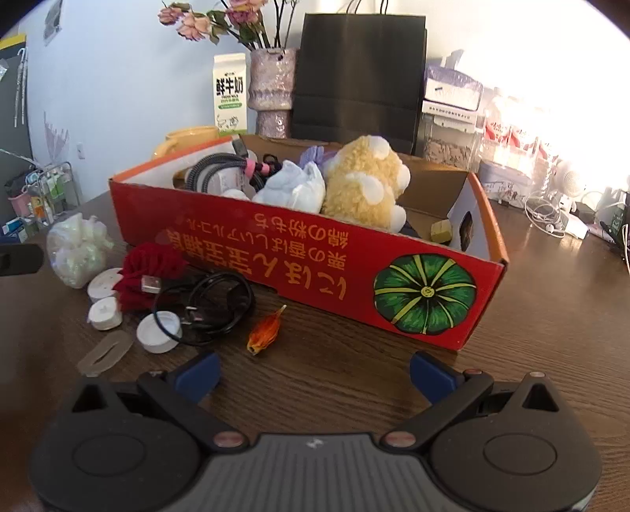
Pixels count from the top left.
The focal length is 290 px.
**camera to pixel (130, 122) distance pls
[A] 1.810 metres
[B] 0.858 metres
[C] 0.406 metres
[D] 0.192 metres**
B

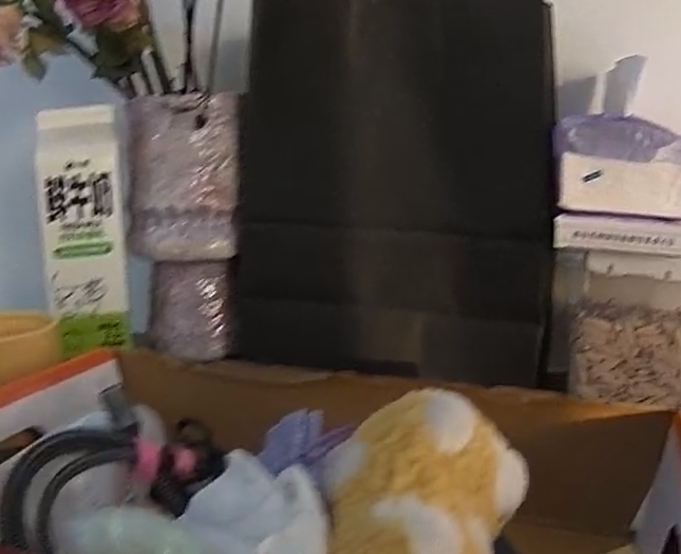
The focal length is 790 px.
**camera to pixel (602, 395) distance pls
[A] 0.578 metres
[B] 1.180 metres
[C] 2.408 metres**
A

